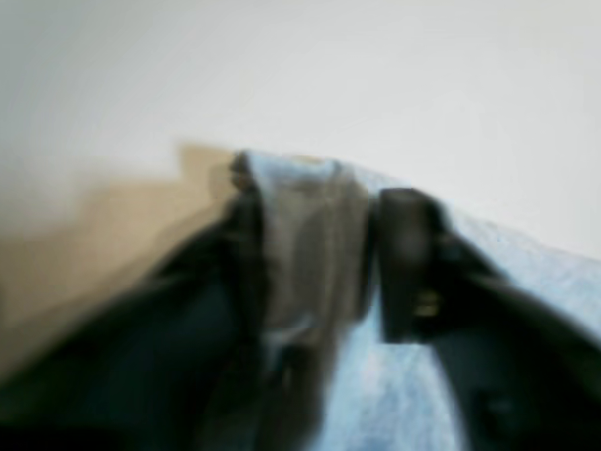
[request] Which of these two is further from the camera: the surface at (28, 103), the surface at (533, 44)?
[reply] surface at (533, 44)
[request] Compute the depth of the surface at (314, 19) in camera coordinates. Give it in centimetres. Number only.
[reply] 13.3
[request] What's the distance to the surface at (153, 130) from the camera position in centimetres? Number only.
[reply] 11.3
[request] How far is the surface at (275, 93) from where the picture was taken in centimetres? Number only.
[reply] 12.4
[request] I'd like the distance from the camera to the surface at (154, 91). Give it in centimetres. Number only.
[reply] 11.6
